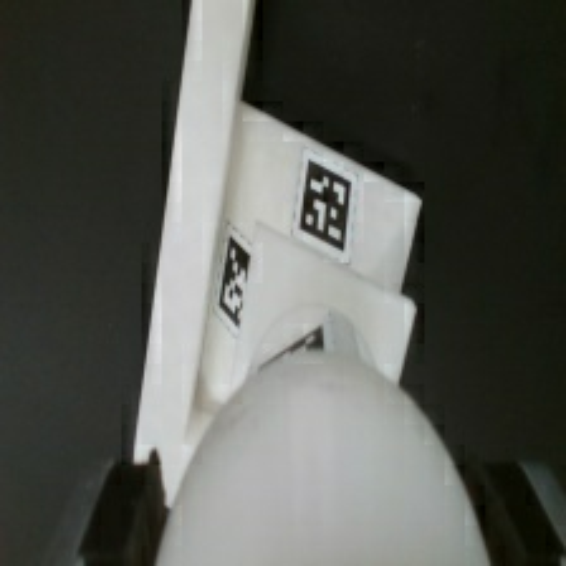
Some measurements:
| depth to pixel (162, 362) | 6.7 inches. |
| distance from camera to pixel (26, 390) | 8.0 inches. |
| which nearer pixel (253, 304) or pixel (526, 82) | Pixel (253, 304). |
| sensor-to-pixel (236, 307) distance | 7.1 inches. |
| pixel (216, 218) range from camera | 6.3 inches. |
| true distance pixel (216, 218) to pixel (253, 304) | 1.5 inches. |
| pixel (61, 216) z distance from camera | 7.4 inches. |
